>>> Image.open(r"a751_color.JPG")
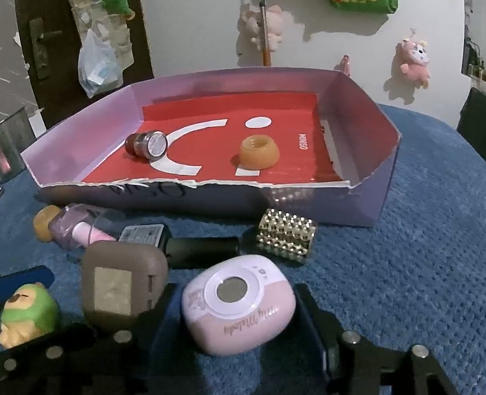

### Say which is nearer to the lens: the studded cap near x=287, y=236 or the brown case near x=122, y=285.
The brown case.

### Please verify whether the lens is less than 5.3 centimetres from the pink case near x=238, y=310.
No.

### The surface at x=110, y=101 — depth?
30 centimetres.

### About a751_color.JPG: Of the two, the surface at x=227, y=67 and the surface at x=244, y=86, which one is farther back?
The surface at x=227, y=67.

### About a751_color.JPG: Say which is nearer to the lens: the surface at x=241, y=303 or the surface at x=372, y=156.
The surface at x=241, y=303.

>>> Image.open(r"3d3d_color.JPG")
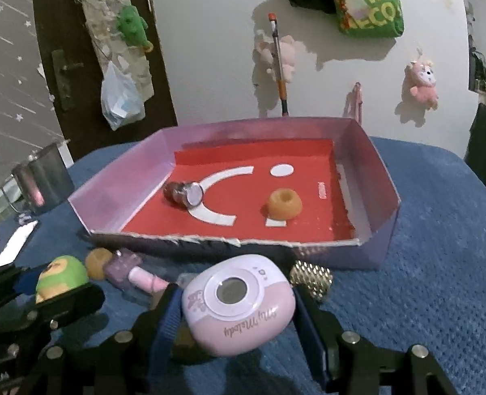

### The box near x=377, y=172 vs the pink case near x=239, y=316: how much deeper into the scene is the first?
12 centimetres.

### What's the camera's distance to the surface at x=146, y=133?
123 centimetres.

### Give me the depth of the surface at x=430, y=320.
13 centimetres.

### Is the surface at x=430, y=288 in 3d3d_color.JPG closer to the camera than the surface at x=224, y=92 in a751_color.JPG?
Yes.

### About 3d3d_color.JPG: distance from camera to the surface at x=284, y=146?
36 centimetres.

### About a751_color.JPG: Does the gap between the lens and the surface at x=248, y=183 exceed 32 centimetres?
No.

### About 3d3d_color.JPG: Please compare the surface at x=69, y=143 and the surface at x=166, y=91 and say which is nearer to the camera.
The surface at x=69, y=143.

